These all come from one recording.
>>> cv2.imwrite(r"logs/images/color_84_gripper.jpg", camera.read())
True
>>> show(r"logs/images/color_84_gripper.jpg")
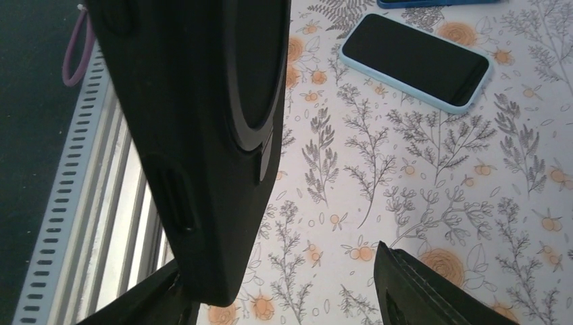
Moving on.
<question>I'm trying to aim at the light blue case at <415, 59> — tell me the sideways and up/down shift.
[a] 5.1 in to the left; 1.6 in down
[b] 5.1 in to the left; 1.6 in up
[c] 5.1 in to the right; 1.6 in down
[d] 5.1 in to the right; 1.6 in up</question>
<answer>[d] 5.1 in to the right; 1.6 in up</answer>
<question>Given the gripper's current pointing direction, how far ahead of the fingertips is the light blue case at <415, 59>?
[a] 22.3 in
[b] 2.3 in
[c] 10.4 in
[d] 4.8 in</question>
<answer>[c] 10.4 in</answer>
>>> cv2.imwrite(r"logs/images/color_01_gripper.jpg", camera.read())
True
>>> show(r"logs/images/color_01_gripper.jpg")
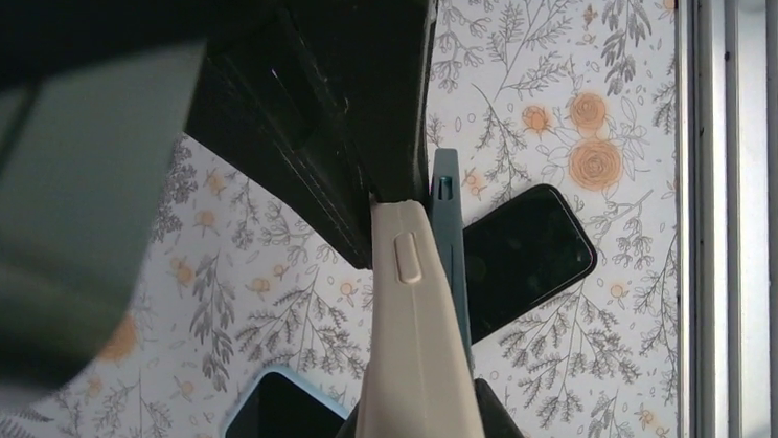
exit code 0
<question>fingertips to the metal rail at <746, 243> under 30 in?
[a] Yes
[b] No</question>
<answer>[a] Yes</answer>
